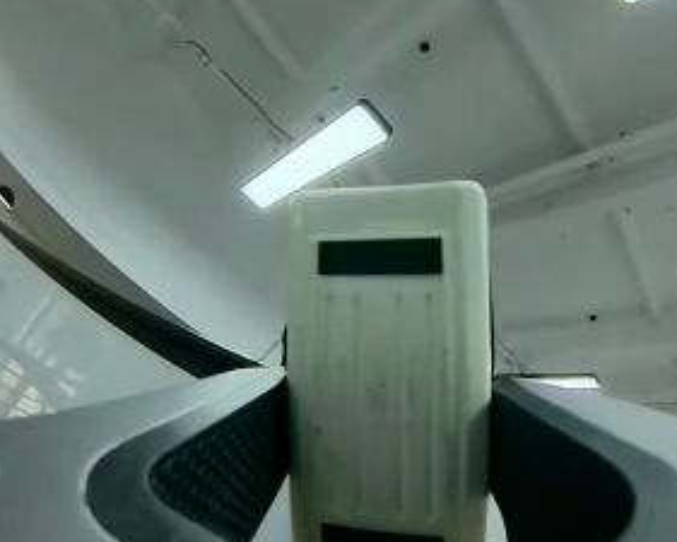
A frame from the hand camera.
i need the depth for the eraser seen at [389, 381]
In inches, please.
3.4 inches

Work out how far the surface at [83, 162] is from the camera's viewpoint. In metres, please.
2.798 metres

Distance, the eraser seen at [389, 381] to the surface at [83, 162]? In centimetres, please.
362.1 centimetres

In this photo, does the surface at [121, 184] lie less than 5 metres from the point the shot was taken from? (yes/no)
yes

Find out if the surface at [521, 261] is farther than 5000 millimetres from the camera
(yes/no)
no

